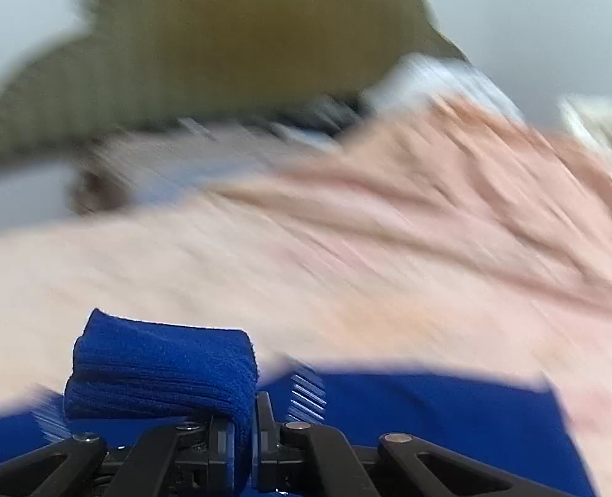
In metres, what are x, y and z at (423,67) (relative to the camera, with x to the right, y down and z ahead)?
(0.237, -0.355, 0.835)

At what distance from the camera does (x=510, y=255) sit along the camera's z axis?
491 mm

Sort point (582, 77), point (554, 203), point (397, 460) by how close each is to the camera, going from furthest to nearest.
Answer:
point (582, 77)
point (554, 203)
point (397, 460)

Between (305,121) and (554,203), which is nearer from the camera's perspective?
(554,203)

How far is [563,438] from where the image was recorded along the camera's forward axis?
0.267 m

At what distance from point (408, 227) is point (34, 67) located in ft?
3.716

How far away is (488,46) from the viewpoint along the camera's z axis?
204.0 centimetres

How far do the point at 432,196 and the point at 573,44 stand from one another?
5.604 ft

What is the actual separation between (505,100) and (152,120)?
1.002 metres

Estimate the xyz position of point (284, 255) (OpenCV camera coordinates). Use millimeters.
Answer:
(-24, 8, 524)

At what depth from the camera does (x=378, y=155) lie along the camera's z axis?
29.90 inches

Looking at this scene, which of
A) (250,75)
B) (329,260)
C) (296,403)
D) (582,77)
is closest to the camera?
(296,403)

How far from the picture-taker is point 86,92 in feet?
3.878

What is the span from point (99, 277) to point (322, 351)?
0.867ft

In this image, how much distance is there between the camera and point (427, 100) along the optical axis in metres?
0.773

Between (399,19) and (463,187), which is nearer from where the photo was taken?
(463,187)

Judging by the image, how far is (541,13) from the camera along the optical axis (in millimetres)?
1744

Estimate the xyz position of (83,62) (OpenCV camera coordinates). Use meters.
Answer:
(-0.618, -0.557, 1.143)

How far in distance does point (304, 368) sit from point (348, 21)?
1.573m

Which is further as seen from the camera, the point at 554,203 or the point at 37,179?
the point at 37,179

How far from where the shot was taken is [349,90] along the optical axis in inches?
66.88

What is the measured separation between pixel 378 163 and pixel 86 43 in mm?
951

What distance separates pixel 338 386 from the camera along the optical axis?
328 mm
